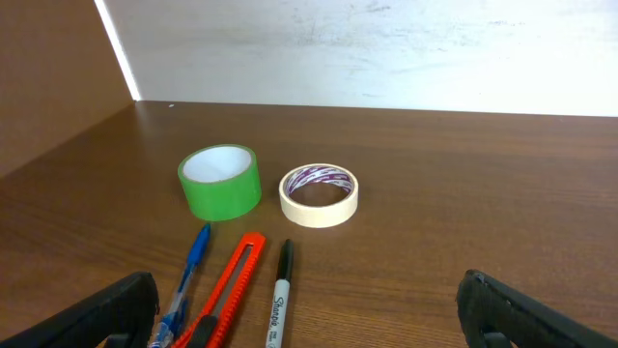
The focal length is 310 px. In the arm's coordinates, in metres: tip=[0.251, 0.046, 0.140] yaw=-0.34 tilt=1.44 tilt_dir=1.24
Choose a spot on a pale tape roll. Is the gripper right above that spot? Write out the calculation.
Pale tape roll: at (312, 217)
Spot straight below the gripper: below the picture
Gap right in the picture ≈ -0.003 m
Gap up in the picture ≈ 0.190 m
Picture right, in the arm's axes = (cos(yaw), sin(yaw)) = (cos(-0.34), sin(-0.34)) = (0.943, -0.333)
Picture up, in the arm's axes = (-sin(yaw), cos(yaw)) = (0.333, 0.943)
Move = gap right * picture right + gap up * picture up = -0.003 * (0.943, -0.333) + 0.190 * (0.333, 0.943) = (0.060, 0.180) m
Goal = tip + move = (0.251, 0.046) + (0.060, 0.180) = (0.311, 0.226) m
Length of the move = sqrt(0.060^2 + 0.180^2) = 0.190 m
Lined up (within 0.02 m)? 0.190 >= 0.02, so no
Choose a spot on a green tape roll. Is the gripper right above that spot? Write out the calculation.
Green tape roll: at (217, 170)
Spot straight below the gripper: below the picture
Gap right in the picture ≈ -0.122 m
Gap up in the picture ≈ 0.269 m
Picture right, in the arm's axes = (cos(yaw), sin(yaw)) = (cos(-0.34), sin(-0.34)) = (0.943, -0.333)
Picture up, in the arm's axes = (-sin(yaw), cos(yaw)) = (0.333, 0.943)
Move = gap right * picture right + gap up * picture up = -0.122 * (0.943, -0.333) + 0.269 * (0.333, 0.943) = (-0.025, 0.294) m
Goal = tip + move = (0.251, 0.046) + (-0.025, 0.294) = (0.226, 0.340) m
Length of the move = sqrt((-0.025)^2 + 0.294^2) = 0.295 m
Lined up (within 0.02 m)? 0.295 >= 0.02, so no
